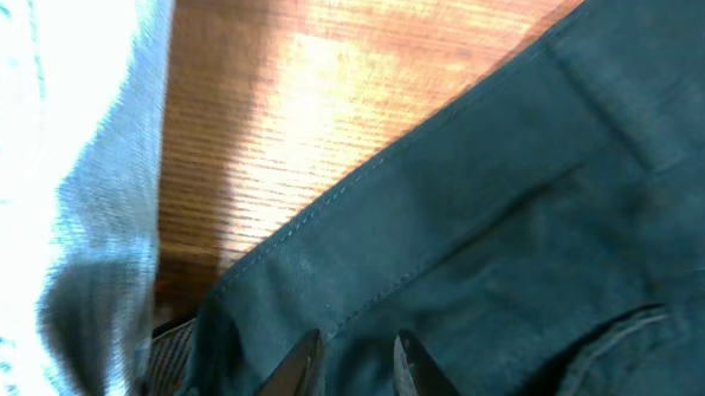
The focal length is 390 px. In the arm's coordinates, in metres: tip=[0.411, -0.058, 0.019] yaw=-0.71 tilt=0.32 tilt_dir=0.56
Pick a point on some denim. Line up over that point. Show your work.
Denim: pixel (525, 237)
Where the gripper would land: (351, 302)
Gap right in the image: about 0.058 m
Gap up in the image: about 0.020 m
Image right, in the arm's axes = (cos(yaw), sin(yaw)) = (cos(-0.71), sin(-0.71)) = (0.758, -0.652)
Image up, in the arm's axes = (-sin(yaw), cos(yaw)) = (0.652, 0.758)
Move = gap right * image right + gap up * image up = 0.058 * (0.758, -0.652) + 0.020 * (0.652, 0.758) = (0.057, -0.023) m
Goal = tip + move = (0.411, -0.058) + (0.057, -0.023) = (0.468, -0.081) m
Distance to move = sqrt(0.057^2 + (-0.023)^2) = 0.061 m
Already lined up (within 0.02 m)? 0.061 >= 0.02, so no
